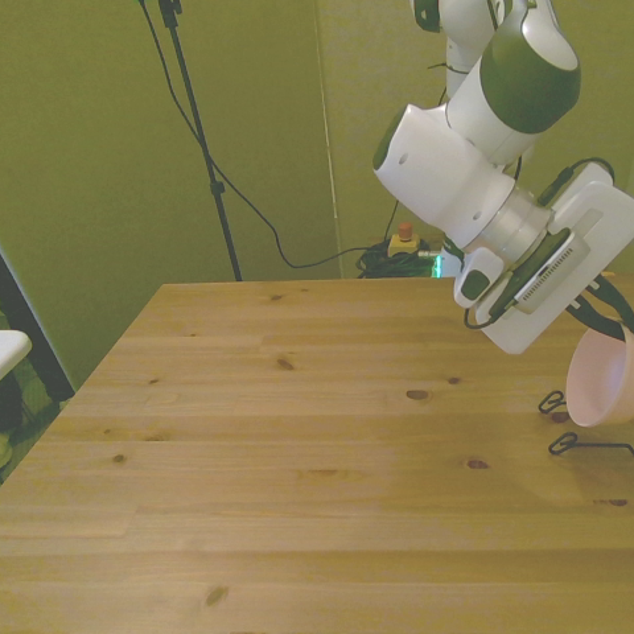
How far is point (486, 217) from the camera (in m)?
0.491
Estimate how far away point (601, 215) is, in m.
0.501
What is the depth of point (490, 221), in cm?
50.2
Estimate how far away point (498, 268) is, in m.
0.511
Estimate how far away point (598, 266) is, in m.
0.518
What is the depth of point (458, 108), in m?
0.522
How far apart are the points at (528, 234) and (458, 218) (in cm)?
6.8
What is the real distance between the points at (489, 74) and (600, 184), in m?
0.144
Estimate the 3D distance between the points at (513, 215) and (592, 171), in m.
0.091
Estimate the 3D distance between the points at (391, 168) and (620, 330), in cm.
28.9
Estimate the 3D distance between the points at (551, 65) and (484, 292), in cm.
21.3
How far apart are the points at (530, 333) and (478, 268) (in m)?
0.095
